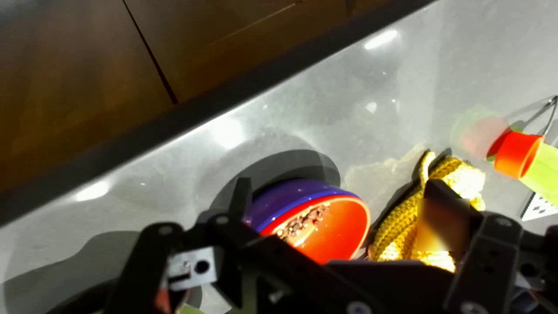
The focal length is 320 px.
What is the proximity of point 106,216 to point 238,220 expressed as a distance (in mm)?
156

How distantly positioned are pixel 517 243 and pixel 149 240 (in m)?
0.118

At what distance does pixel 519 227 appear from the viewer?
0.115 meters

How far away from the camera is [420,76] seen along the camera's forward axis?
0.988 feet

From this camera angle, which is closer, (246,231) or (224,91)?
(246,231)

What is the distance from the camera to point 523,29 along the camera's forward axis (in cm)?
33.1

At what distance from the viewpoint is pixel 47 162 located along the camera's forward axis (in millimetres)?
279

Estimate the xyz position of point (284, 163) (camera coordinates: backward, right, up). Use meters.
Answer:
(-0.282, 0.004, -0.006)

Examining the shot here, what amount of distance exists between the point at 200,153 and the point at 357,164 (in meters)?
0.173

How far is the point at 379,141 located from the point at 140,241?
27.6 cm

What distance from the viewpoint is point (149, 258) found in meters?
0.093

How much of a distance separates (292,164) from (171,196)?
107 mm

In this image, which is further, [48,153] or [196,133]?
[48,153]

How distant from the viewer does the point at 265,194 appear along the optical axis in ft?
0.930

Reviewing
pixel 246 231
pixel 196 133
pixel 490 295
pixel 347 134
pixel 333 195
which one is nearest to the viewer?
pixel 490 295

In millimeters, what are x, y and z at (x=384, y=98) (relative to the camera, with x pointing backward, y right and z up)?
(-295, 97, 54)

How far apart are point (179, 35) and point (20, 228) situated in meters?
0.276

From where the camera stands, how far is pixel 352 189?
357 mm

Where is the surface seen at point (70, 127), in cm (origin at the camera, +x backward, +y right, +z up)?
(-30.9, -20.1, 2.8)

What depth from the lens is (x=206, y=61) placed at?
1.108 ft

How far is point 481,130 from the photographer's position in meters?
0.418

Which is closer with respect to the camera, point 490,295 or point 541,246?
point 490,295

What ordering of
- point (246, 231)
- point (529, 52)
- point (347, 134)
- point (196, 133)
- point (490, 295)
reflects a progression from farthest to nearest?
point (529, 52) → point (347, 134) → point (196, 133) → point (246, 231) → point (490, 295)
